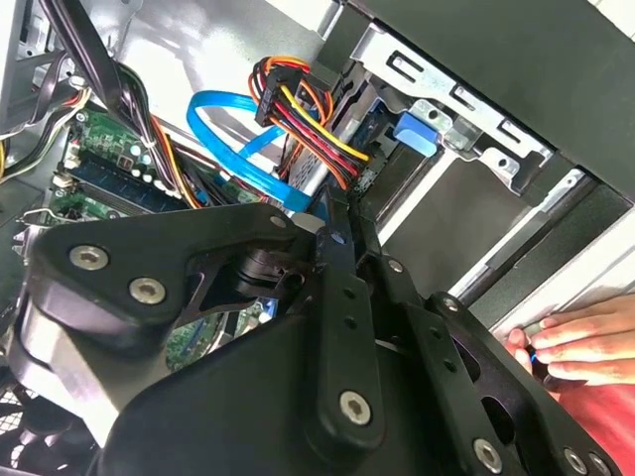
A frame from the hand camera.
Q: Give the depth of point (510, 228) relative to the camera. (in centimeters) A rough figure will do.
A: Looks like 16 centimeters.
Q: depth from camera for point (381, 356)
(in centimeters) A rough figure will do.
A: Estimated at 9 centimeters.
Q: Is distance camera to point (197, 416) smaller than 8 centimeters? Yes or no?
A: yes
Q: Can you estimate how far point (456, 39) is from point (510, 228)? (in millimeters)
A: Around 83 millimeters.
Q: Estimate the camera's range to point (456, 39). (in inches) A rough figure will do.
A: Point (456, 39) sits about 5 inches away.
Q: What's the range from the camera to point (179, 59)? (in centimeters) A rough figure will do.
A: Approximately 28 centimeters.
